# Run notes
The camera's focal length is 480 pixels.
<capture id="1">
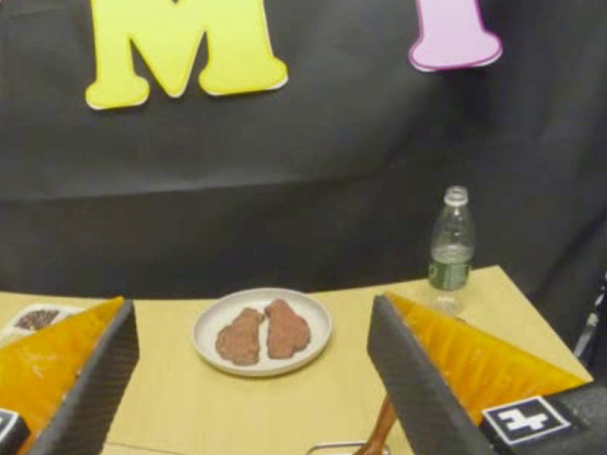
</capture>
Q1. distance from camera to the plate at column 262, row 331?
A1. 68.1 centimeters

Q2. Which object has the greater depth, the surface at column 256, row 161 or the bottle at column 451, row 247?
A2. the surface at column 256, row 161

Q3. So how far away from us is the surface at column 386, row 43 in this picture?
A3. 73.1 centimeters

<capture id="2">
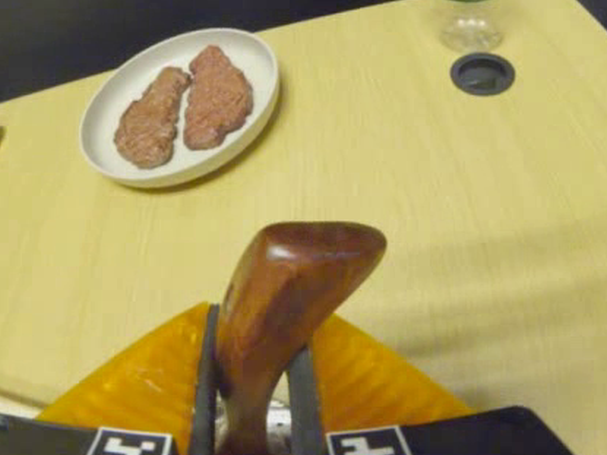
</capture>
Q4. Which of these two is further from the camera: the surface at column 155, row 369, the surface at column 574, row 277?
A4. the surface at column 574, row 277

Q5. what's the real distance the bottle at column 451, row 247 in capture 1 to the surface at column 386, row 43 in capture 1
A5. 40.1 centimeters

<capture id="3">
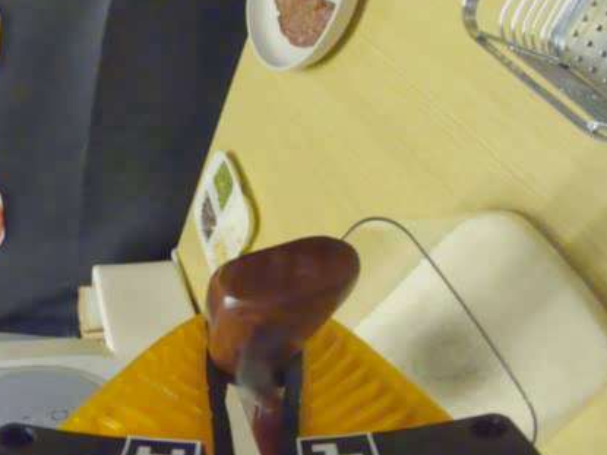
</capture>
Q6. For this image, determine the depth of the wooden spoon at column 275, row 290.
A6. 9.8 centimeters

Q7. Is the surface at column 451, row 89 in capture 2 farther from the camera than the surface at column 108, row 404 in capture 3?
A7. yes

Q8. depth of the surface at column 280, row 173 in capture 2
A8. 34.1 centimeters

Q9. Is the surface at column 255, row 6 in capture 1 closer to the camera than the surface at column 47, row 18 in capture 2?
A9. no

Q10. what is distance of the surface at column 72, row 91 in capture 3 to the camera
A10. 62.8 centimeters

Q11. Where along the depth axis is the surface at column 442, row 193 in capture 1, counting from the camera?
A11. 84.3 centimeters

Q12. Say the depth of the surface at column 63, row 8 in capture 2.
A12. 48.6 centimeters

